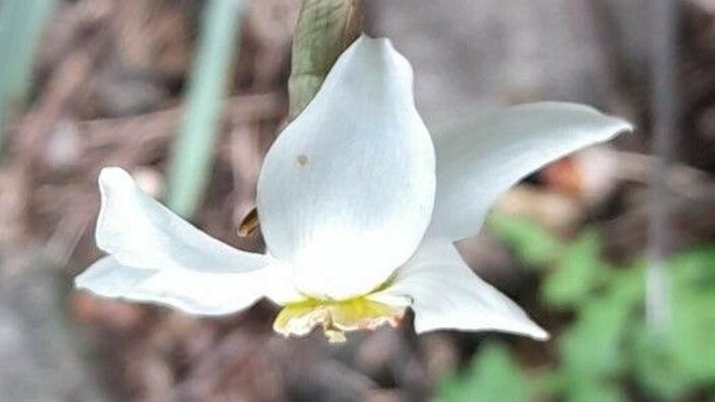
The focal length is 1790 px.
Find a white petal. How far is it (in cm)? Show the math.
Pixel: (350, 177)
Endpoints: (322, 294), (385, 39)
Apparent span = sqrt((385 - 322)^2 + (294 - 39)^2) = 263 px
Physical span ≈ 1.8 cm
Distance = focal length * physical span / apparent span = 1790 * 1.8 / 263 = 12.3 cm
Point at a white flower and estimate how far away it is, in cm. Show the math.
Pixel: (348, 211)
Endpoints: (80, 284), (629, 126)
Apparent span = sqrt((629 - 80)^2 + (284 - 126)^2) = 571 px
Physical span ≈ 4.1 cm
Distance = focal length * physical span / apparent span = 1790 * 4.1 / 571 = 12.9 cm
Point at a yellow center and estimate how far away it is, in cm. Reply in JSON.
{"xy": [337, 316], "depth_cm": 13.3}
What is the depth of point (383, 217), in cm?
12.5
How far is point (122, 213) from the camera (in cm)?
12.7
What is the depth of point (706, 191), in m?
0.250
